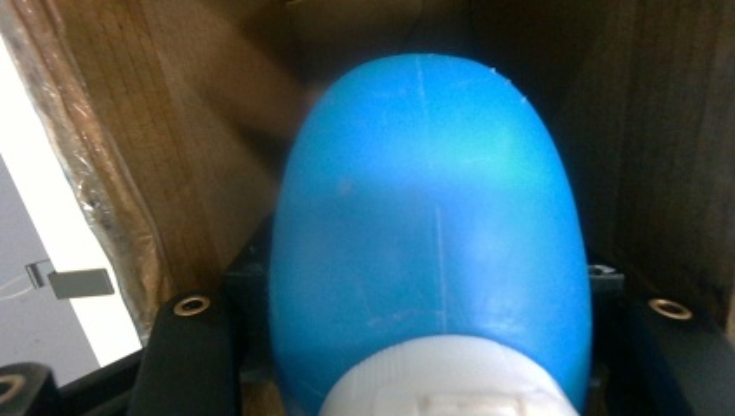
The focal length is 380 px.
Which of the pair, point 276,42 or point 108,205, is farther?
point 276,42

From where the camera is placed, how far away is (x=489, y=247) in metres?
0.066

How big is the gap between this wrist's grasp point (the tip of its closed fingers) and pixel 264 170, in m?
0.045

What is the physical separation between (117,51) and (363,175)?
0.046 m

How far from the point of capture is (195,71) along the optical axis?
8.5 centimetres

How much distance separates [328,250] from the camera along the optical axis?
7.0cm

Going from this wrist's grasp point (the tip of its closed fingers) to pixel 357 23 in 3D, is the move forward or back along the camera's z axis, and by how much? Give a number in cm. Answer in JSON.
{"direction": "forward", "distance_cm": 7.6}

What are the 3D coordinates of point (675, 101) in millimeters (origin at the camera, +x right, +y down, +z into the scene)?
(54, -19, 65)

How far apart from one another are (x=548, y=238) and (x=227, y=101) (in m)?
0.084

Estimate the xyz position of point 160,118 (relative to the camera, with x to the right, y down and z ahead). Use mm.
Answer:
(-39, -17, 70)

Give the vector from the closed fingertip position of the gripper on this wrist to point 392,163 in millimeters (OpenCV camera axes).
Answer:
(-6, -15, -44)

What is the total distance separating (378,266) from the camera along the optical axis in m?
0.067

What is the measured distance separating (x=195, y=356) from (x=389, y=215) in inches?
1.57

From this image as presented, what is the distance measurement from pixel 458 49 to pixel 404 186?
0.153m

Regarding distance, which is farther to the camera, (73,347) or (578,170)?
(73,347)

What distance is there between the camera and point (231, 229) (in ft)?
0.274

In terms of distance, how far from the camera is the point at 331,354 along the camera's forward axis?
6.7 cm

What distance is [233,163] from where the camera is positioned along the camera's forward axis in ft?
0.325

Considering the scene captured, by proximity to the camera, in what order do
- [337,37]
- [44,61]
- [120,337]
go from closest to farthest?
[44,61], [337,37], [120,337]

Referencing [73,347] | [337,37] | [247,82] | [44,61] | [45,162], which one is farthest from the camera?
[73,347]

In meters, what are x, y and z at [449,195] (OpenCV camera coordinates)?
(0.015, -0.002, 0.067)

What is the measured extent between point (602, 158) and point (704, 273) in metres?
0.031

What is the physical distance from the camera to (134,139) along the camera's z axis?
0.062 m

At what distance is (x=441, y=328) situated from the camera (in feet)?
0.206

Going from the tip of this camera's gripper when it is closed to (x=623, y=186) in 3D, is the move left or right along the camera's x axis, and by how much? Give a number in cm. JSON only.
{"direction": "right", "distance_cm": 4.6}
